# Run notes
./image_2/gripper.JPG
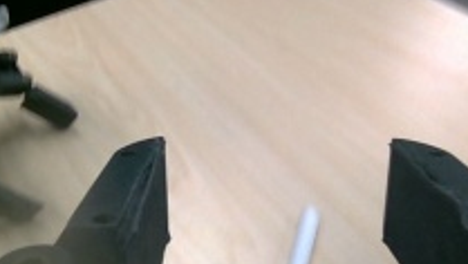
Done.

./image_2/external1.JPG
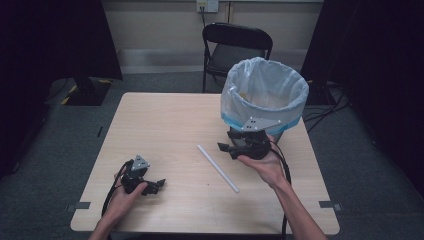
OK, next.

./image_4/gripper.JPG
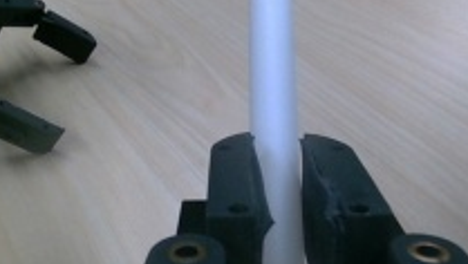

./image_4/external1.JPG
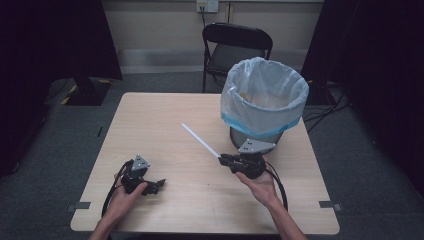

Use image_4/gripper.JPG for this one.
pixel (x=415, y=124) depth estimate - 282 mm
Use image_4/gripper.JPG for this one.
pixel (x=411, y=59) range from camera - 327 mm
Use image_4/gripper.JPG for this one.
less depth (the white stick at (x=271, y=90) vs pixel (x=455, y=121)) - the white stick at (x=271, y=90)
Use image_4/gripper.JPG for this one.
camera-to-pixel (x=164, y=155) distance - 287 mm
